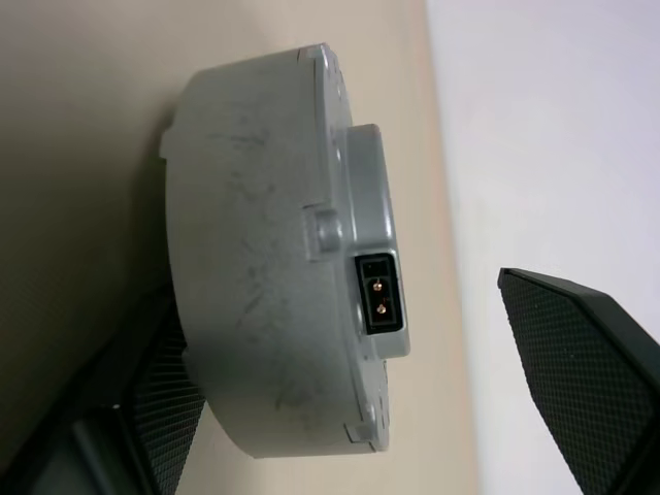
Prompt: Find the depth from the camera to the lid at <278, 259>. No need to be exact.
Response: 7 centimeters

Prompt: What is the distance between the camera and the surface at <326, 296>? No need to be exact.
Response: 7 centimeters

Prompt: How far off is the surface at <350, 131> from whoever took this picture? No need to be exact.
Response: 8 centimeters

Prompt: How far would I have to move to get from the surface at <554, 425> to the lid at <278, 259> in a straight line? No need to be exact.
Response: 6 centimeters

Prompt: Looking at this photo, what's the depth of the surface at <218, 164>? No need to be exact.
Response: 7 centimeters

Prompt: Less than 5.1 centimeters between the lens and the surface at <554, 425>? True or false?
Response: false

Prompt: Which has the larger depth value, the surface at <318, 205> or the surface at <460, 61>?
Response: the surface at <460, 61>

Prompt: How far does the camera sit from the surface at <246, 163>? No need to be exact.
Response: 7 centimeters

